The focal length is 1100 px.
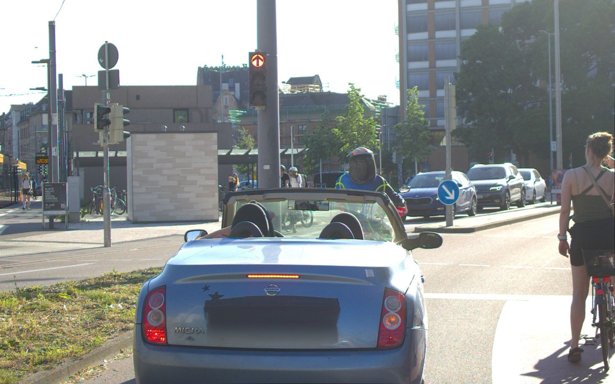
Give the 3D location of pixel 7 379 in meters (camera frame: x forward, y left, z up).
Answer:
(7.29, 1.98, -1.26)

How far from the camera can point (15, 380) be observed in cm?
725

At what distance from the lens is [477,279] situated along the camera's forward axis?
51.1 ft

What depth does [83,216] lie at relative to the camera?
1355 inches

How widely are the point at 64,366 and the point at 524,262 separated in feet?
37.9

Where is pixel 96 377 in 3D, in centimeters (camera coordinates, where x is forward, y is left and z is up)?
(815, 155, -140)

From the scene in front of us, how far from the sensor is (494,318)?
11548mm

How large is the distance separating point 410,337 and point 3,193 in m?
52.9

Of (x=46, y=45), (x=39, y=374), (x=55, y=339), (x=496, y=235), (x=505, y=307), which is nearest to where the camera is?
(x=39, y=374)

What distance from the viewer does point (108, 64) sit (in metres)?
24.8

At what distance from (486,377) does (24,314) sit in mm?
4670

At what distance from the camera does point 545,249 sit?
20.9 meters

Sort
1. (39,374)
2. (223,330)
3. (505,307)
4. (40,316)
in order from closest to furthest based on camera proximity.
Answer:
(223,330)
(39,374)
(40,316)
(505,307)

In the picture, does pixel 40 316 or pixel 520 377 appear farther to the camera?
pixel 40 316

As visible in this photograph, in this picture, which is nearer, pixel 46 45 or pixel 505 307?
pixel 505 307

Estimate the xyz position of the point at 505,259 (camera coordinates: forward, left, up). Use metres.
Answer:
(18.94, -3.46, -1.22)

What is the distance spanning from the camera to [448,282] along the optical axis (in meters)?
15.1

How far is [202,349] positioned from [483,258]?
1354cm

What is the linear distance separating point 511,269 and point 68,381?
34.5 ft

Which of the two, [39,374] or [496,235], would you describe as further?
[496,235]

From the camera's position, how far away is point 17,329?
9548mm

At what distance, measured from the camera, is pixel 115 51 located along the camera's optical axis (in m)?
24.6

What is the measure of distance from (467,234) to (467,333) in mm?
14517
